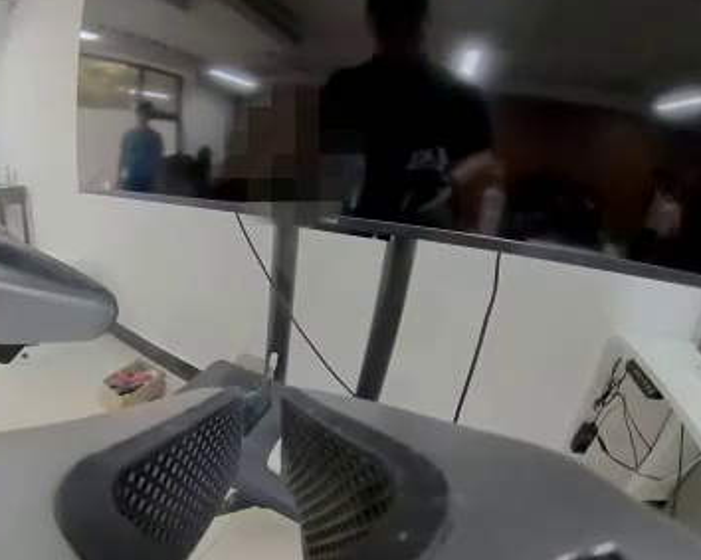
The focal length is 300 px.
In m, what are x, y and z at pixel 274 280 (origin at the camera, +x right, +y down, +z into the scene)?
(-0.143, 0.002, 0.558)

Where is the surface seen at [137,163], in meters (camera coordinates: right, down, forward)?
(-0.356, -0.195, 0.395)

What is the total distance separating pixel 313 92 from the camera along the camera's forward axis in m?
0.297

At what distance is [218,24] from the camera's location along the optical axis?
287 millimetres

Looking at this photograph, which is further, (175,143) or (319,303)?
(319,303)

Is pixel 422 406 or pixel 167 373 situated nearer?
pixel 422 406

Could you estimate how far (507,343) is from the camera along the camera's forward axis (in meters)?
0.836

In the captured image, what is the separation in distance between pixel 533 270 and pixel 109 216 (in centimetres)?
170.7

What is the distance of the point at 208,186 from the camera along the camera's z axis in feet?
1.222

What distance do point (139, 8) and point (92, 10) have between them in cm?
19.4

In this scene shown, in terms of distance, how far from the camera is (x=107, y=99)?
0.370m

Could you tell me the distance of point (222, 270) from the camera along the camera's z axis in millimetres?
1049

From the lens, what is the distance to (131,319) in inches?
51.18

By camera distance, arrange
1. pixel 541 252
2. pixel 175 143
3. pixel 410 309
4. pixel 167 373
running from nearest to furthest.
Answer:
1. pixel 541 252
2. pixel 175 143
3. pixel 410 309
4. pixel 167 373

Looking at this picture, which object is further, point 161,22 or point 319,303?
point 319,303

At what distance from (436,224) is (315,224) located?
0.439ft

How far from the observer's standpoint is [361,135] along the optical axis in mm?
302

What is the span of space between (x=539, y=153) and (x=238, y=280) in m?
0.985

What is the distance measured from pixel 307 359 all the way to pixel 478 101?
3.099ft

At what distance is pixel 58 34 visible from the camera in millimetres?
877

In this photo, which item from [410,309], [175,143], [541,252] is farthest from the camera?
[410,309]

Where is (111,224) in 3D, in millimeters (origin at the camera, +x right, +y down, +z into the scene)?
(-1158, -245, 1145)

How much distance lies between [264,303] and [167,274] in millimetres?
494
